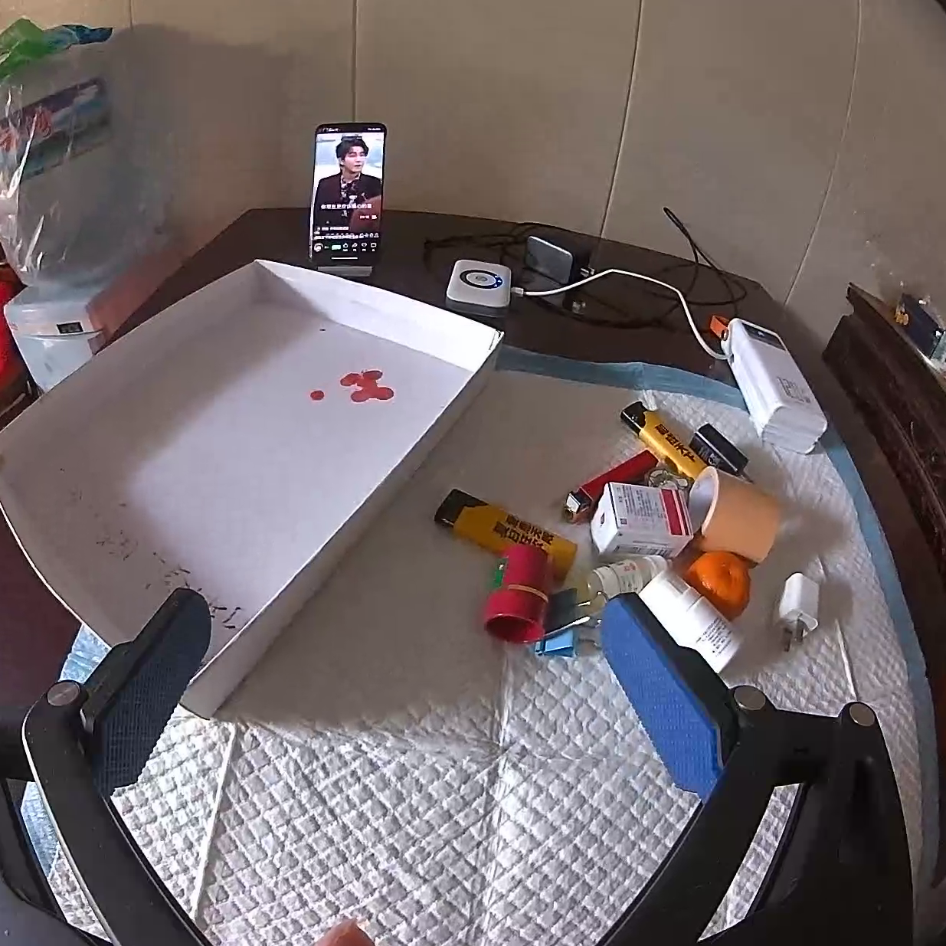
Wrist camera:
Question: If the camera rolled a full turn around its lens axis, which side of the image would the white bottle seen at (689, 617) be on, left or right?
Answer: Right.

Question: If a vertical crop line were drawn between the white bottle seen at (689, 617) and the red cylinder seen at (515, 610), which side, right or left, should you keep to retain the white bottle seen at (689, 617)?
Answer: Right.

